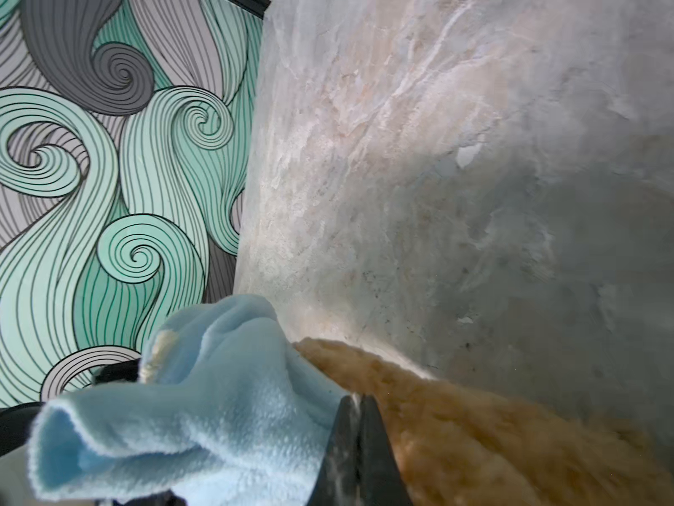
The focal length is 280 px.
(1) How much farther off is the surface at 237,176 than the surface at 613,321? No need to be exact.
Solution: By about 57cm.
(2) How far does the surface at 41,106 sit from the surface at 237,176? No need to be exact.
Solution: Around 33cm.
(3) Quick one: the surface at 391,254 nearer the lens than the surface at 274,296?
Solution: yes
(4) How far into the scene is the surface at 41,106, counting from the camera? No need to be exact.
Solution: The camera is 52cm from the surface at 41,106.
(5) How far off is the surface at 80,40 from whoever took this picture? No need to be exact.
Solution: Somewhere near 53cm.
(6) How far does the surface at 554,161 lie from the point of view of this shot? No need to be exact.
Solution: Depth: 16cm.
